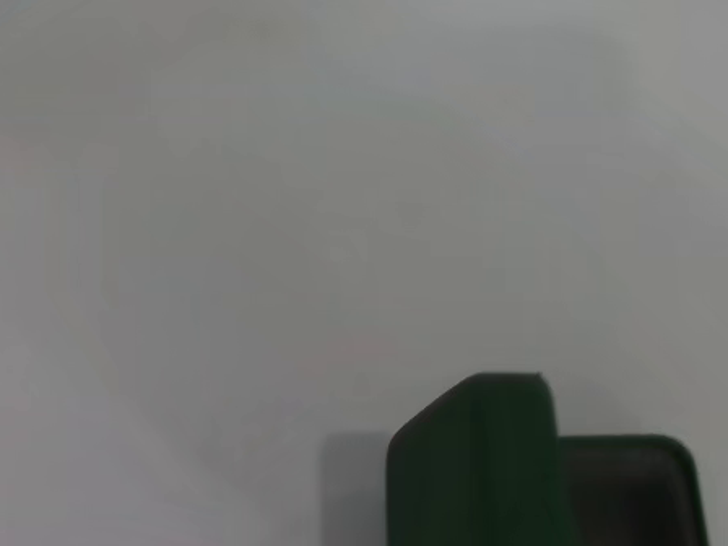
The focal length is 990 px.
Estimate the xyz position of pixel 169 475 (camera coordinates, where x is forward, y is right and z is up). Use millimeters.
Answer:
(273, -54, -56)

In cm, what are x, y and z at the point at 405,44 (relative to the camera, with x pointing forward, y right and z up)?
(32.9, 1.4, 7.6)

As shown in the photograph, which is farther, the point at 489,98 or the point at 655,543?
the point at 489,98

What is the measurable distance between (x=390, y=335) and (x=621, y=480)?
74 mm

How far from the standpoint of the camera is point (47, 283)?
0.29 metres

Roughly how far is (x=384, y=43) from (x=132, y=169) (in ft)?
0.30

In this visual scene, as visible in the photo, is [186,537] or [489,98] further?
[489,98]

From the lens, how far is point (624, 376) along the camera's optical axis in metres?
0.29

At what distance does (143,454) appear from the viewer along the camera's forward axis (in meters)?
0.28

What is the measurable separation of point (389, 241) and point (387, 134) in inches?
1.48

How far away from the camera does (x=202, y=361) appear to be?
0.29 m

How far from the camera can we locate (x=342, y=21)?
332 mm

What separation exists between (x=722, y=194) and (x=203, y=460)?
0.576 feet

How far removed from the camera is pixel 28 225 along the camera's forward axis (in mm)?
301

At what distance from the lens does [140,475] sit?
0.895 ft

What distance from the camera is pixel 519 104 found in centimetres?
32.1

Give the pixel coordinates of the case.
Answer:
(481,511)
